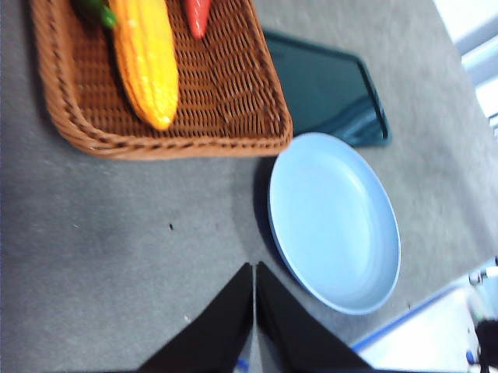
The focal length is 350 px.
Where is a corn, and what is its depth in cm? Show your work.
Pixel: (145, 58)
Endpoints: (119, 67), (175, 59)
Apparent span = sqrt((175 - 119)**2 + (67 - 59)**2) = 57 px
Physical span ~ 4.3 cm
Distance = focal length * physical span / apparent span = 350 * 4.3 / 57 = 26.4 cm
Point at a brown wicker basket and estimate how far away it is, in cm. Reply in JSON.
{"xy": [226, 102], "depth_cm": 35.3}
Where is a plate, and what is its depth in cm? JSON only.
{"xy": [334, 221], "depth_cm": 41.7}
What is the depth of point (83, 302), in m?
0.24
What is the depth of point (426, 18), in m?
0.90
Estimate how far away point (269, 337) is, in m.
0.09
